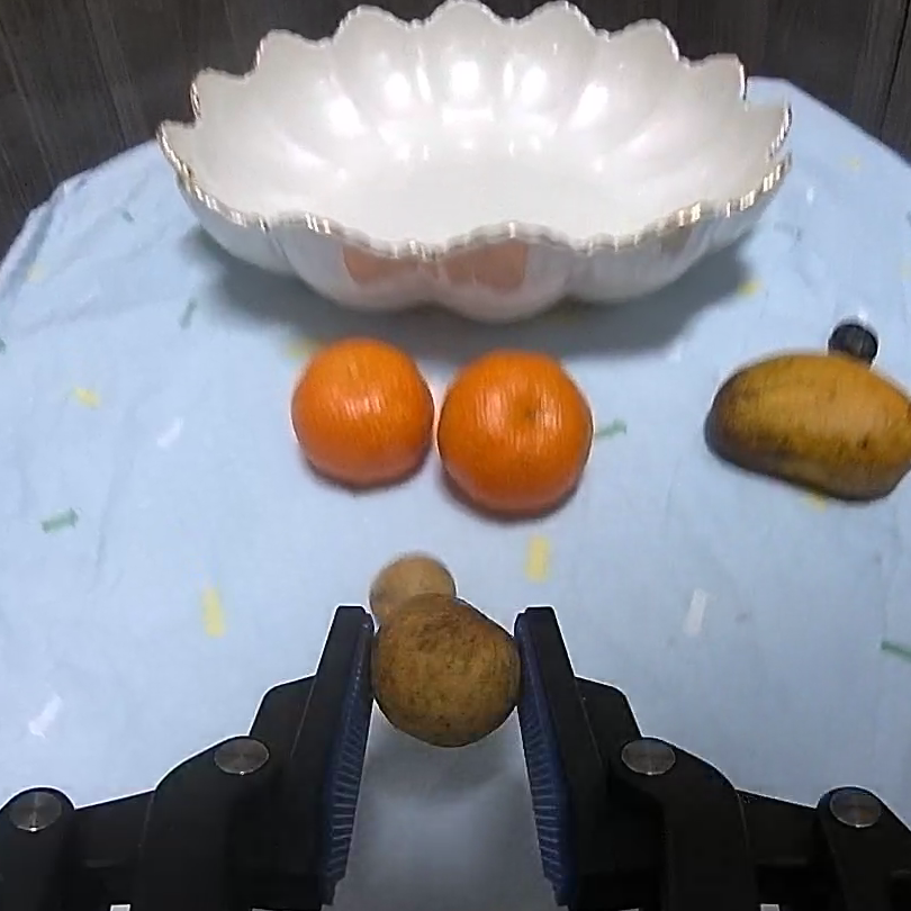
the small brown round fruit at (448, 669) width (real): 2.5 centimetres.
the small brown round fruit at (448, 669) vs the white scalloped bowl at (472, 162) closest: The small brown round fruit.
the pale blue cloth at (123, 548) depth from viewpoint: 20.7 centimetres.
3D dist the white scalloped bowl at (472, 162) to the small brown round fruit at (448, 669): 31.3 centimetres.
